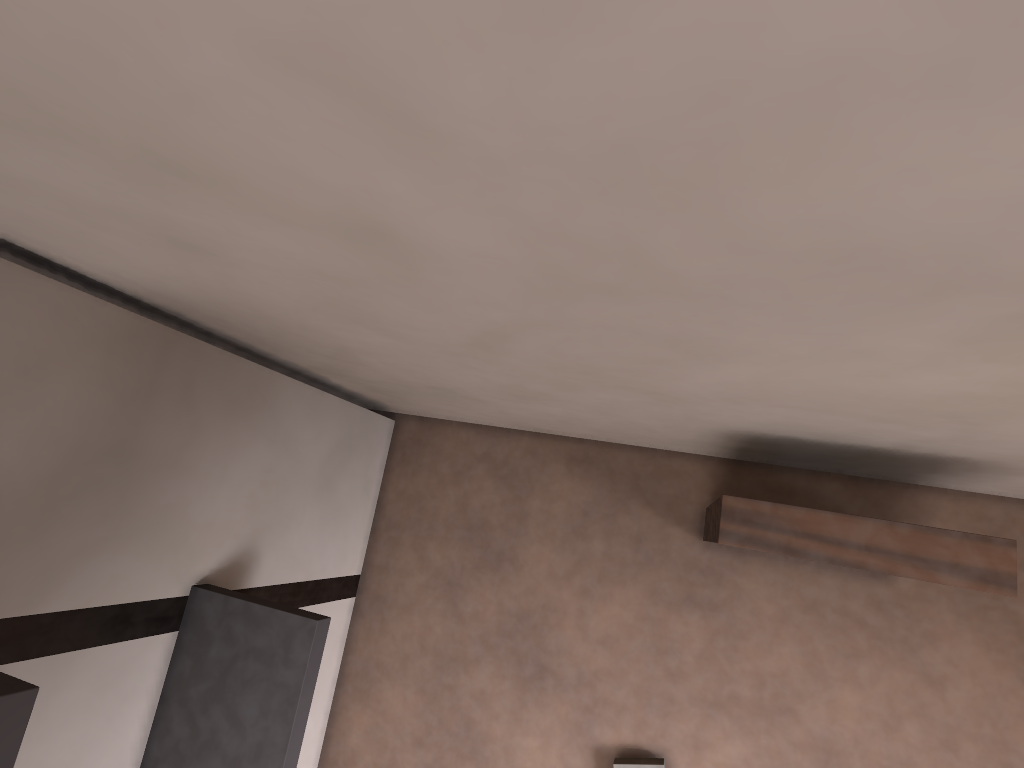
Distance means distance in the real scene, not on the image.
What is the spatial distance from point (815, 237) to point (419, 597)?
5.714ft

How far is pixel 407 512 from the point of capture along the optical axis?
1973 millimetres

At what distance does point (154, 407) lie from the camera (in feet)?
3.713

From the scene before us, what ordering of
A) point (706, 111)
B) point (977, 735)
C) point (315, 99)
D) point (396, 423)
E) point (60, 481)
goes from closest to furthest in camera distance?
point (706, 111) → point (315, 99) → point (60, 481) → point (977, 735) → point (396, 423)

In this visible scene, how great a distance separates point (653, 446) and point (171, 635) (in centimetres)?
135.9

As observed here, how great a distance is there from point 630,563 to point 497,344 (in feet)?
3.522

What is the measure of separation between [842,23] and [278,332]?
109.0 centimetres

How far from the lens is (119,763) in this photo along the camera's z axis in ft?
3.748

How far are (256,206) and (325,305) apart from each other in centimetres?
31.7

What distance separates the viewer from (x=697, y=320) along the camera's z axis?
69.1cm

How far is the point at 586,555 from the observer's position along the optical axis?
1774 mm

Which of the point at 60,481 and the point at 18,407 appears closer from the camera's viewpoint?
the point at 18,407

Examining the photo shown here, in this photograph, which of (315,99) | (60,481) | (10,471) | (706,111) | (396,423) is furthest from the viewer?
(396,423)

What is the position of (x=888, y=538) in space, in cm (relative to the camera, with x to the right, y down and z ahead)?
(71.4, 29.3, 106.0)

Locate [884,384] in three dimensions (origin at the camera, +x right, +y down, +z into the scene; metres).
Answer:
(0.533, 0.001, 0.800)

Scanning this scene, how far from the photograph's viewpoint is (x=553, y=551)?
5.920ft

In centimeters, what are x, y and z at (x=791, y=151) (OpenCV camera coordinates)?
(18.7, -15.6, 37.4)

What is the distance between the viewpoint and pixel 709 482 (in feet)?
5.680

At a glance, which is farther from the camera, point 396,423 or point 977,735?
point 396,423

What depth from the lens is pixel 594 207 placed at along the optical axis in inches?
19.04

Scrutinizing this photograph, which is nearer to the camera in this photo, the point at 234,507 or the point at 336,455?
the point at 234,507

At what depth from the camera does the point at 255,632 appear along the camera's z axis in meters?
1.197

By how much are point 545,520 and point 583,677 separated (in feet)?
1.555
